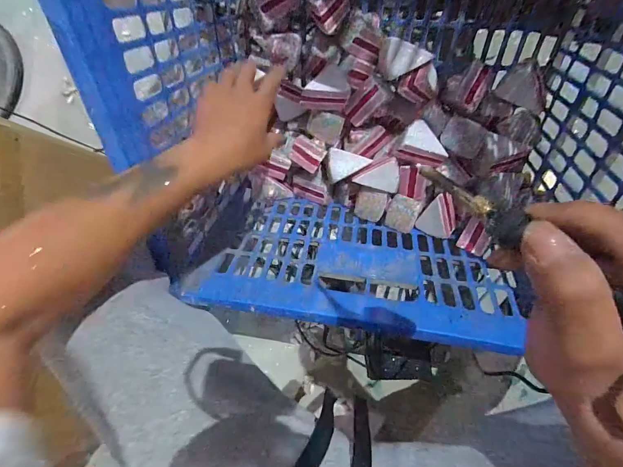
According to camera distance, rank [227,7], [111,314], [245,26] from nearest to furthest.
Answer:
[111,314], [227,7], [245,26]

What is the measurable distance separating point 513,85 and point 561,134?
11.8 cm

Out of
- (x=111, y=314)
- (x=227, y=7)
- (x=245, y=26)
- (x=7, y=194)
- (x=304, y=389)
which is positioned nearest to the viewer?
(x=111, y=314)

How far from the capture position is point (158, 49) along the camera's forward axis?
0.407 metres

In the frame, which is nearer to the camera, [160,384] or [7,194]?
[160,384]

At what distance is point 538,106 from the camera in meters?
0.563

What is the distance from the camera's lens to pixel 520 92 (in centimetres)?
56.5

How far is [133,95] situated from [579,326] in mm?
447

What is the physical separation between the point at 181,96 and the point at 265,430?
452 millimetres

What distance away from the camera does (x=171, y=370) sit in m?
0.341

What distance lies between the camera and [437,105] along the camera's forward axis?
0.595 m

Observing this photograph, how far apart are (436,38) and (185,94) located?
1.482ft

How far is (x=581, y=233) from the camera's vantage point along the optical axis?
16.1 centimetres

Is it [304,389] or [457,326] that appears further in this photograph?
[304,389]

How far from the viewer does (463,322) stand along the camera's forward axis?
47.7 cm

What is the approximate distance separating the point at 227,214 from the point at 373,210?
0.292 meters

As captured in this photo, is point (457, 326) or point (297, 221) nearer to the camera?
point (457, 326)

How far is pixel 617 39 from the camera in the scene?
432 mm

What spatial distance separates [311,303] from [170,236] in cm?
23.1

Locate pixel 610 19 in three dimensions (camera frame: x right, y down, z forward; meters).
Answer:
(0.410, -0.293, 0.447)

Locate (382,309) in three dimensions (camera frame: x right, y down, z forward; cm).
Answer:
(10.9, 11.7, 49.7)

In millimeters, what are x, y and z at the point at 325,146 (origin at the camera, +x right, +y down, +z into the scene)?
(27, -172, 640)

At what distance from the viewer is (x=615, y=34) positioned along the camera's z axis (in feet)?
1.434
